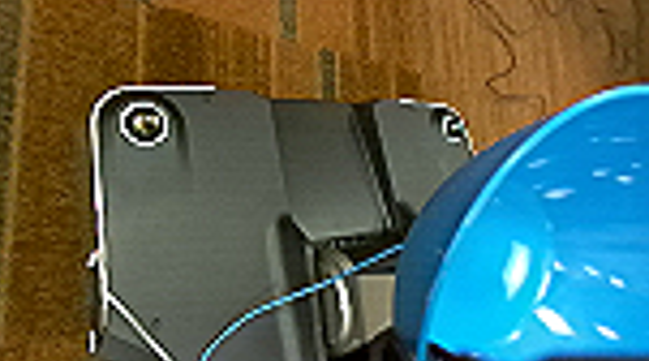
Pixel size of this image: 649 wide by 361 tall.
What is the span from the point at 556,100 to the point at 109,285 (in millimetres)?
1684

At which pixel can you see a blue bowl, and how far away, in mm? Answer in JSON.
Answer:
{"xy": [578, 247], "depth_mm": 185}

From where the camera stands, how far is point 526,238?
0.187m

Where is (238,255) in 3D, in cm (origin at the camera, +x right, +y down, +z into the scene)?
(-10.1, 8.9, 46.3)

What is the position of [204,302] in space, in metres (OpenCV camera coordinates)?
(-0.134, 0.137, 0.438)

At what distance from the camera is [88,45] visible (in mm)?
721

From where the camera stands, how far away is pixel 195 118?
49.7 cm

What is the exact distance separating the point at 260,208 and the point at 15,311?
0.449 m

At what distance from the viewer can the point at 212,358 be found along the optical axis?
1.405 feet

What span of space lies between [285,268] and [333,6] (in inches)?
31.54

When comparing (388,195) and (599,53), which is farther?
(599,53)

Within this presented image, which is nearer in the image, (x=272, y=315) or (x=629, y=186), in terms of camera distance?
(x=629, y=186)

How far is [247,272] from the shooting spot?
461mm

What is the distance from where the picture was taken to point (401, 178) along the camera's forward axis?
65.8 cm

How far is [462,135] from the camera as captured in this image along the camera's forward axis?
0.758 m

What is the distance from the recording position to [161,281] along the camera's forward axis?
17.07 inches

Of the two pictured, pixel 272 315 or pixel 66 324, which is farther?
pixel 66 324

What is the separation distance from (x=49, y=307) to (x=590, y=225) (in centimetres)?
74.6
